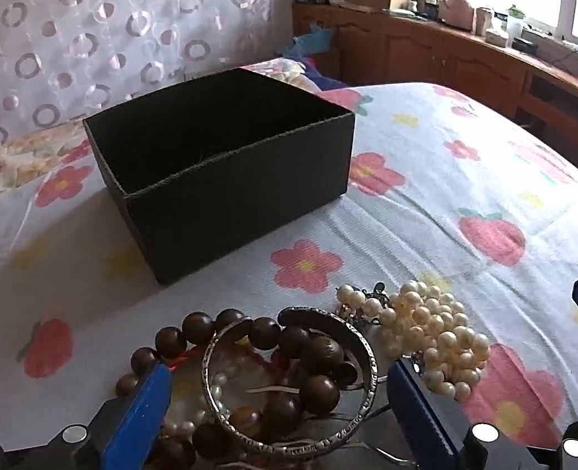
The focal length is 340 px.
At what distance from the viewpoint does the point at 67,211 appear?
21.6 centimetres

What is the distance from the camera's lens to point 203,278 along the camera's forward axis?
168 millimetres

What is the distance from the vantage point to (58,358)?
0.430 ft

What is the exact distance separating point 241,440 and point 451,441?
62 mm

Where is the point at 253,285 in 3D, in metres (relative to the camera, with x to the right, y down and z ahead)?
(-0.017, 0.024, 0.164)

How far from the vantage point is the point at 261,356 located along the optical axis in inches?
5.19

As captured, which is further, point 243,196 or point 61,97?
point 61,97

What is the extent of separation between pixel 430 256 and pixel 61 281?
211mm

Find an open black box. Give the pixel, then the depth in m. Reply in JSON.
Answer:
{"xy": [225, 168], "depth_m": 0.146}

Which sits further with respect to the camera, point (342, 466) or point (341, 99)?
point (341, 99)

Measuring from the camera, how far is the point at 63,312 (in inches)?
5.96

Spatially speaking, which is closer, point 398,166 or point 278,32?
point 398,166

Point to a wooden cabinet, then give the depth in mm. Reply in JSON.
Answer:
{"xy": [476, 57], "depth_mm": 1078}

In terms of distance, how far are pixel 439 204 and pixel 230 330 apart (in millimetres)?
159

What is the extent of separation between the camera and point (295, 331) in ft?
0.41

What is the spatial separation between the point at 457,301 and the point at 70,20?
200.1 cm

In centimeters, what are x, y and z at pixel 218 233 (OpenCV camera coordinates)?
(-3.4, -0.1, 16.6)

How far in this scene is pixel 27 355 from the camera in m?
0.13

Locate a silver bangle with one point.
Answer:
(289,386)

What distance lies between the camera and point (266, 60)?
1.98 meters
